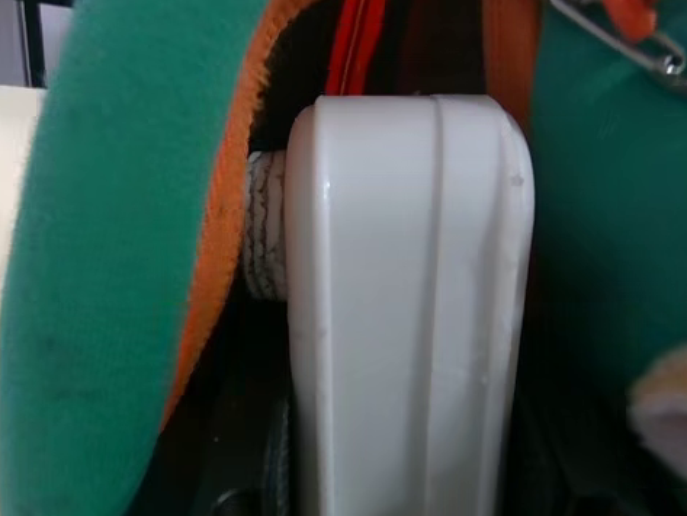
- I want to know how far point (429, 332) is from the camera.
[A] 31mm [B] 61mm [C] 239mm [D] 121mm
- [B]
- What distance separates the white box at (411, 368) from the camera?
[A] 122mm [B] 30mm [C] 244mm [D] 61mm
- [D]
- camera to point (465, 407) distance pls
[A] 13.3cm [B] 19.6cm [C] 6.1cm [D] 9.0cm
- [C]
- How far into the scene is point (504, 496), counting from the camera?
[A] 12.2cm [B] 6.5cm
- [B]
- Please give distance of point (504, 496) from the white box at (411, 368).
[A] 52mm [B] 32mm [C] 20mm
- [C]
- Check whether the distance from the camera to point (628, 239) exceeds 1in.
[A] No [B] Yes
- [B]
